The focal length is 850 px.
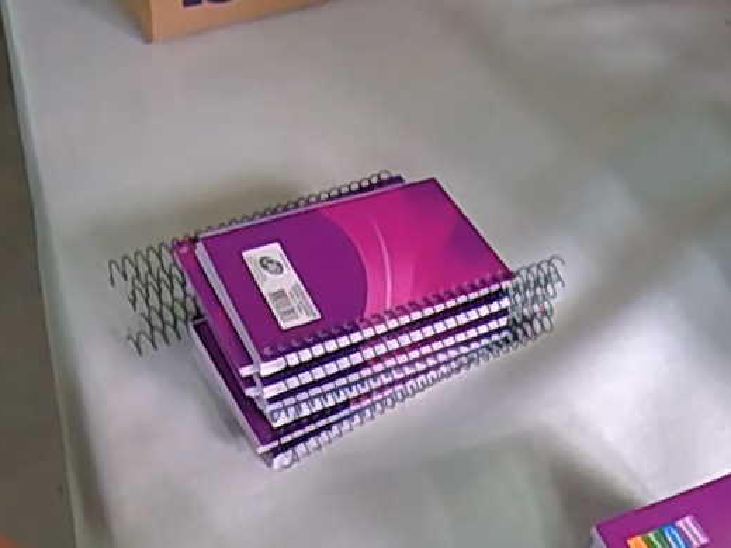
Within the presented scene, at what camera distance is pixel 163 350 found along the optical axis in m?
0.435

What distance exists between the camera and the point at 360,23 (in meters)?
0.645

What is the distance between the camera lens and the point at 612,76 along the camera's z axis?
0.654 metres

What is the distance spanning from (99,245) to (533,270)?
235 mm

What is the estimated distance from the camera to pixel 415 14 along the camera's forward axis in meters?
0.662

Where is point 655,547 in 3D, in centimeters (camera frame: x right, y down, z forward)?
(10.7, 10.1, 31.7)

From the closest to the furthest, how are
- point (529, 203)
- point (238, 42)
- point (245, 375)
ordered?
point (245, 375)
point (529, 203)
point (238, 42)

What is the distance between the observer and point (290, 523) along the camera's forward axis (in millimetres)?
377

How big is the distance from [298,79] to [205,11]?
91 millimetres

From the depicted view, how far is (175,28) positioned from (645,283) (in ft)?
1.229

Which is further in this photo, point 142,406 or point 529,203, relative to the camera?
point 529,203

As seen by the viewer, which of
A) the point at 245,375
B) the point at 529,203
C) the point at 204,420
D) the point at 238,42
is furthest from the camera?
the point at 238,42

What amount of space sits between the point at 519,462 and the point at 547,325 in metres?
0.079

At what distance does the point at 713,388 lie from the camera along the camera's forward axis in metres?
0.459

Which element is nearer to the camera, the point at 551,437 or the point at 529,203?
the point at 551,437

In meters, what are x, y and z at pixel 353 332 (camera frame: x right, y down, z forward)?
(-0.005, 0.026, 0.381)

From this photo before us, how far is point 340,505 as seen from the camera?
385 millimetres

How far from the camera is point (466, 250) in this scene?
41.7 centimetres

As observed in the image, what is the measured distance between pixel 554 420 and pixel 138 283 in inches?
8.50

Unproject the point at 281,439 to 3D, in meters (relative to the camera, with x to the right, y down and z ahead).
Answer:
(-0.038, 0.076, 0.391)

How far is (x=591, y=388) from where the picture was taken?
0.442 m

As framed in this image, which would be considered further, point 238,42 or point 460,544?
point 238,42

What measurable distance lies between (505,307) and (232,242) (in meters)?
0.137
